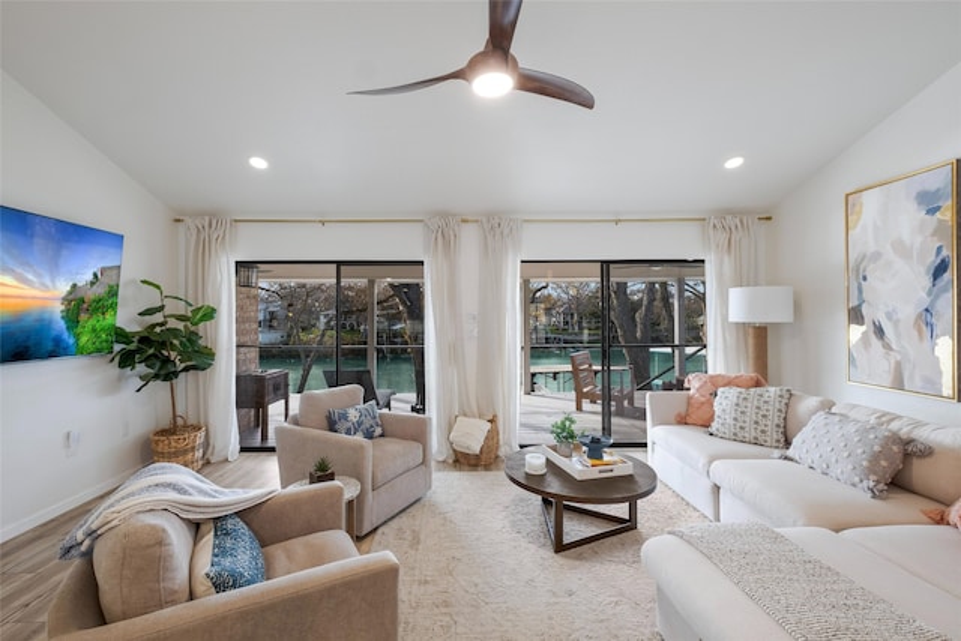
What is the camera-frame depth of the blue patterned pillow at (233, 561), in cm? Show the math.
Edge pixels: (229, 515), (229, 591)
Physical size across the line of sight ≈ 25.2 cm
Size in pixels = 591 − 515 = 76 px
Focal length ≈ 430 px
Depth = focal length × physical size ÷ size in pixels = 430 × 25.2 ÷ 76 = 142.6 cm
